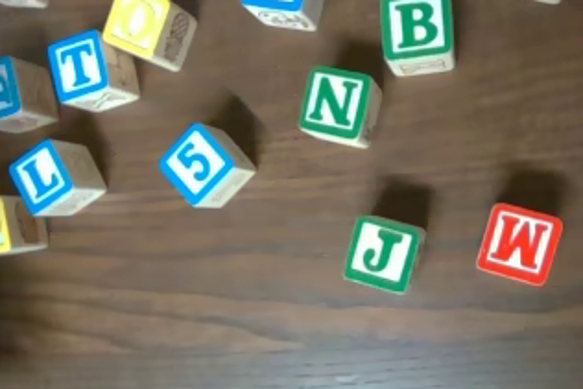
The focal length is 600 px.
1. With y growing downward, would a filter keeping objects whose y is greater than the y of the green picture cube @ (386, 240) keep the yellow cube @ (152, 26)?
No.
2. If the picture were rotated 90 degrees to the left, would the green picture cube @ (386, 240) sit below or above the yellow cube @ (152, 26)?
Above.
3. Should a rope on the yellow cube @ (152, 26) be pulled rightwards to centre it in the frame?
Yes.
